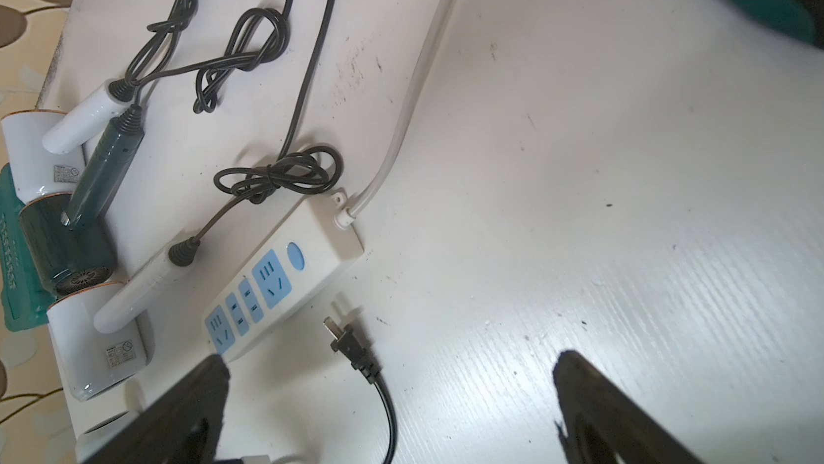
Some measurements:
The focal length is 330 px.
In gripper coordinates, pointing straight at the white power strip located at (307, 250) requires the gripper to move down.
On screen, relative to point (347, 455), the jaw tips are higher.
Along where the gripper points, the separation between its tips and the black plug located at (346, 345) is 11 cm.
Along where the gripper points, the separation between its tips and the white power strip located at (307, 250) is 13 cm.
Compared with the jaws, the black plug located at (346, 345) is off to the left.
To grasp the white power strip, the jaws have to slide left.
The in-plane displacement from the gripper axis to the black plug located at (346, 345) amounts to 3 cm left and 12 cm down.
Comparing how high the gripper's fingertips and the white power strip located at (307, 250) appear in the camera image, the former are lower.
